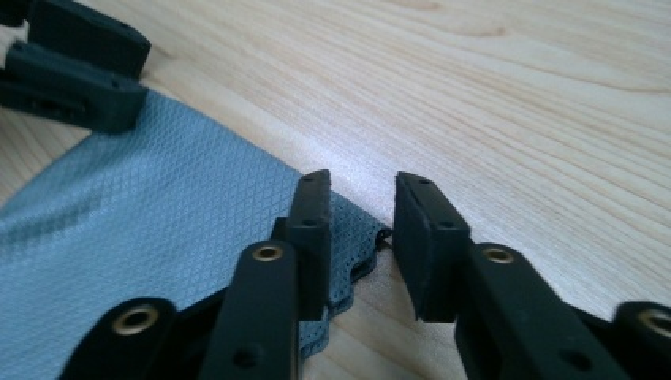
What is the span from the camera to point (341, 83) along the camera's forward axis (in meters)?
0.147

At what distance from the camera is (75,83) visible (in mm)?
116

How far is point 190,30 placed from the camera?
173 millimetres

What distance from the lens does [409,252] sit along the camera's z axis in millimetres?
81

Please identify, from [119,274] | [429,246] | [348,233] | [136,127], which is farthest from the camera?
[136,127]

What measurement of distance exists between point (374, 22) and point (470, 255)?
0.438 ft

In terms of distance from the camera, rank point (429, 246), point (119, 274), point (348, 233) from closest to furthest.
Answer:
point (429, 246)
point (348, 233)
point (119, 274)

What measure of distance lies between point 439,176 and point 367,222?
0.141 ft

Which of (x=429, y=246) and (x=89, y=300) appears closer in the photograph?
(x=429, y=246)

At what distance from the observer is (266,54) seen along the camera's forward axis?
6.29 inches

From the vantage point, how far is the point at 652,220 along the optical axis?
108mm

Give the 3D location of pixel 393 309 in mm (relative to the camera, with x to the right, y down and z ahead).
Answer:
(18, 36, 103)

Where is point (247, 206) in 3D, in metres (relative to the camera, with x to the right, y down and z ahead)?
(-0.028, 0.005, 0.109)

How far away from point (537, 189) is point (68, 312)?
0.529ft

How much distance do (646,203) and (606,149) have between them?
22 mm

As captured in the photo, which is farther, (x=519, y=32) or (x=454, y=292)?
(x=519, y=32)

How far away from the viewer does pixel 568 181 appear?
0.117 meters

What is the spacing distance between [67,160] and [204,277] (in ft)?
0.263

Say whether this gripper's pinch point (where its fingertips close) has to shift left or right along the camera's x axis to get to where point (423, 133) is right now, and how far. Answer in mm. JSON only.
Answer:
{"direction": "right", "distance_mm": 25}

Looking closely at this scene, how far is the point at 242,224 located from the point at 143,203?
4.7cm

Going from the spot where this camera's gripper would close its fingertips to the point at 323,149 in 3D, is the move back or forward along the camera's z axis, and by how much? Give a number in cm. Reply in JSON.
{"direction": "forward", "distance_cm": 2.0}

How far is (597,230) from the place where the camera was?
108mm

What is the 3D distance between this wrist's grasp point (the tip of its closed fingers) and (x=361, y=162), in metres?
0.023

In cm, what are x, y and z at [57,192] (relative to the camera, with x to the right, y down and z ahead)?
(-10.2, 0.1, 12.5)

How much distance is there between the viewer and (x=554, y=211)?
0.369 ft

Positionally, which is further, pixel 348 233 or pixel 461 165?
pixel 461 165

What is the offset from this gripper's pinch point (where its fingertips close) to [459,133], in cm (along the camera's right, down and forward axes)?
(3.8, -2.8, 1.7)
